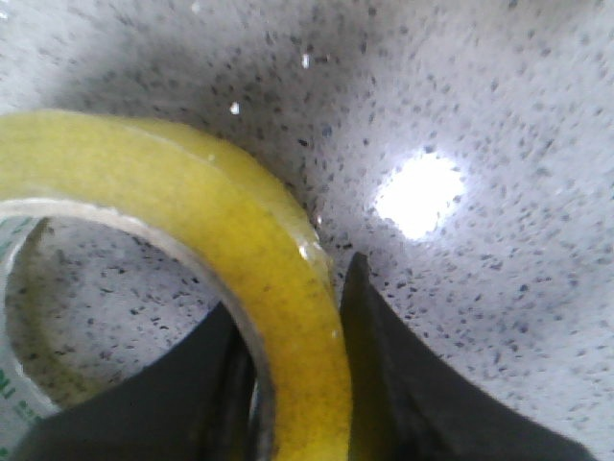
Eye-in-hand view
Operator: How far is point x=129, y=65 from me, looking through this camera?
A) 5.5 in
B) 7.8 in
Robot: A
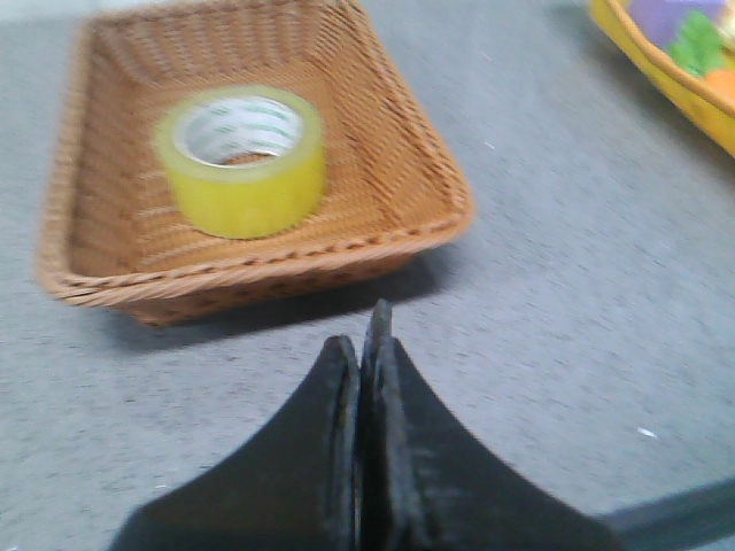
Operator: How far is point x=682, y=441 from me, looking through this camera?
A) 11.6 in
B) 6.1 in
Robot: A
